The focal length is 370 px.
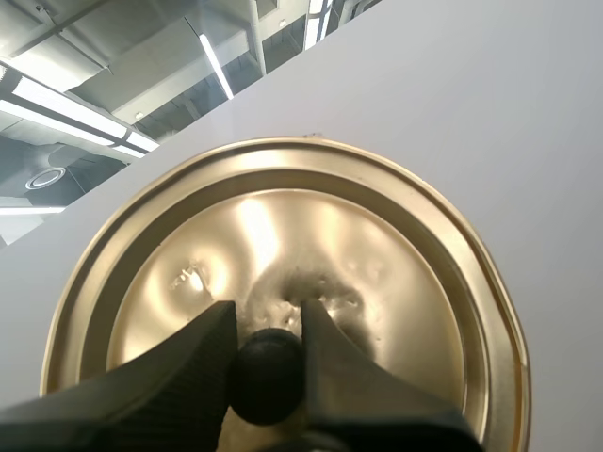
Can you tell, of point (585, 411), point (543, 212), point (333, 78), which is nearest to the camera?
point (585, 411)

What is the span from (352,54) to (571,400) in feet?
1.172

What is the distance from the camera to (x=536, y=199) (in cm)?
31.5

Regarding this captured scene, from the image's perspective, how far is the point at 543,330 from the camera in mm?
285

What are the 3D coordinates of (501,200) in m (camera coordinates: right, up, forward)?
(0.169, 0.022, 0.318)

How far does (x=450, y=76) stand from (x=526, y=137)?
9.2 cm

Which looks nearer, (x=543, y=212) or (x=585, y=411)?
(x=585, y=411)

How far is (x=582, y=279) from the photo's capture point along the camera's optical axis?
0.962ft

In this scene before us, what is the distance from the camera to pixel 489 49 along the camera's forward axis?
366 millimetres

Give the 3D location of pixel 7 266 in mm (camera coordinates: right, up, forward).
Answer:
(-275, -38, 332)

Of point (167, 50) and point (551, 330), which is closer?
point (551, 330)

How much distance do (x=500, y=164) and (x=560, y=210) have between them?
62mm

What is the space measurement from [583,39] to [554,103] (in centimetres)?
8.2

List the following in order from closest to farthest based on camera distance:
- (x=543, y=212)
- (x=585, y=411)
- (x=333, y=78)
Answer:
(x=585, y=411) < (x=543, y=212) < (x=333, y=78)

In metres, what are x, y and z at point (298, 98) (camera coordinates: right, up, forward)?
(-0.010, 0.126, 0.363)

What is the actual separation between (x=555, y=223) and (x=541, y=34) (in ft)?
0.659

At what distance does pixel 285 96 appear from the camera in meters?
0.364

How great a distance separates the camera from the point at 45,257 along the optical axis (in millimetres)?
330

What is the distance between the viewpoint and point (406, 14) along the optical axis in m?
0.390

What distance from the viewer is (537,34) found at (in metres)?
0.365

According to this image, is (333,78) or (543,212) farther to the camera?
(333,78)

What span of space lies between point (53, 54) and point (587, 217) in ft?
6.979

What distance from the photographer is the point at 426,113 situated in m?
0.349
